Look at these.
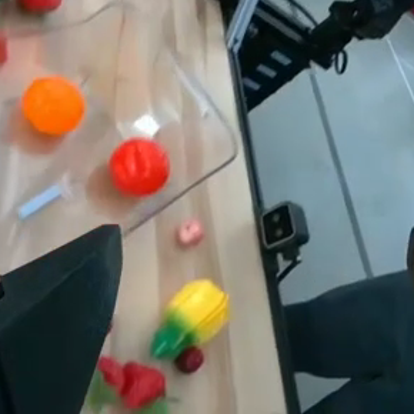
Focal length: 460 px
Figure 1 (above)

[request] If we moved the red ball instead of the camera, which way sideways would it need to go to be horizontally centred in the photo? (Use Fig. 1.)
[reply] Right
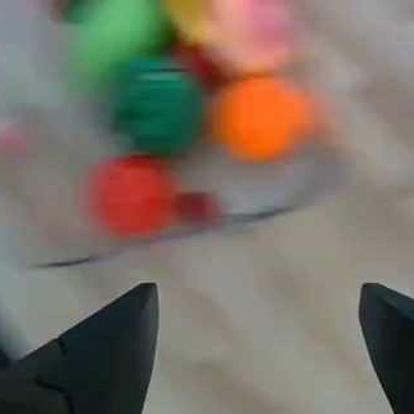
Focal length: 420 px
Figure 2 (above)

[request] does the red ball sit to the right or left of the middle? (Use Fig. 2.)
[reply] Left
